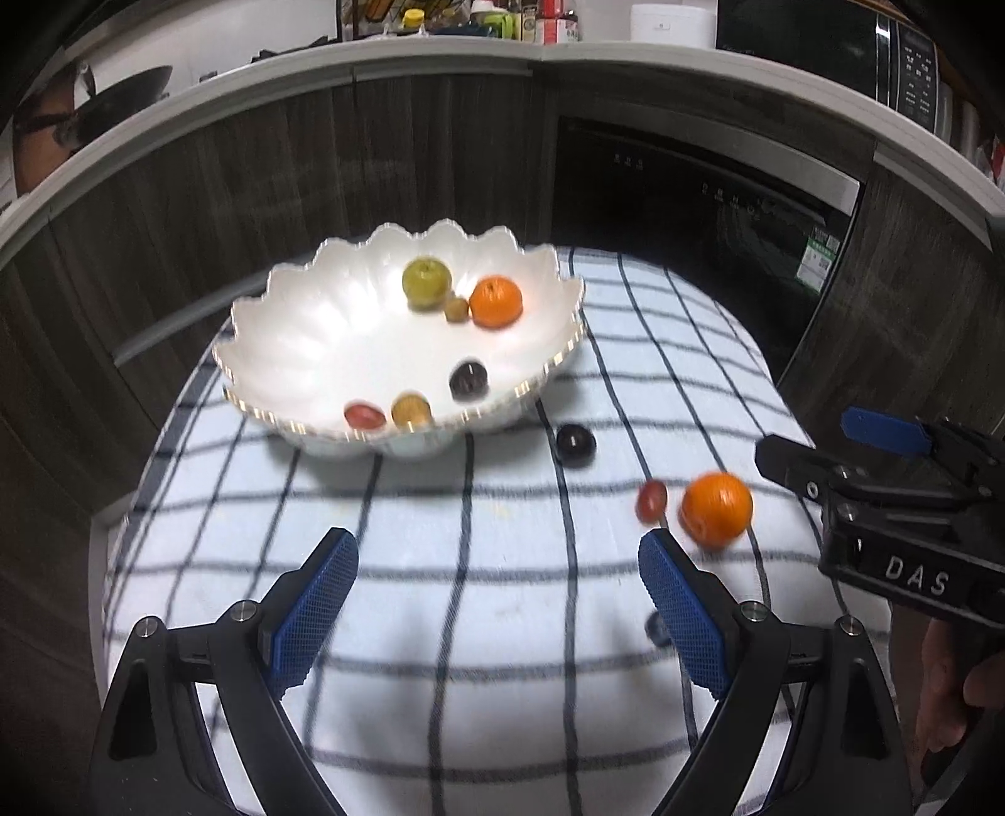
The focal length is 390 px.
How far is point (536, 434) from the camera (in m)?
0.265
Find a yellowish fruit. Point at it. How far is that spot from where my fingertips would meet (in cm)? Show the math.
Where the fingertips would meet: pixel (496, 528), depth ≈ 13.1 cm
Yellowish fruit: pixel (412, 410), depth ≈ 23.8 cm
Ahead = object depth - fingertip depth = 23.8 - 13.1 = 10.7 cm
Right of the fingertips ≈ -5.3 cm
Down from the fingertips ≈ -4.6 cm
Straight-line distance = √(ahead² + right² + down²) = √(10.7² + (-5.3)² + (-4.6)²) = 12.8 cm
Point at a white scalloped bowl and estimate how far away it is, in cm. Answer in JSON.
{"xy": [302, 352], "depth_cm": 30.5}
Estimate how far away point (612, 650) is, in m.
0.166
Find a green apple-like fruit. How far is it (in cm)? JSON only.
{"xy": [426, 283], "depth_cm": 32.7}
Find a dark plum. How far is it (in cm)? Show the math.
Location: (470, 380)
Edge pixels: (448, 383), (486, 379)
Apparent size = √((486 - 448)² + (383 - 379)²) = 38 px
True size ≈ 2.6 cm
Depth = focal length × true size / apparent size = 390 × 2.6 / 38 = 26.7 cm
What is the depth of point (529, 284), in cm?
32.6
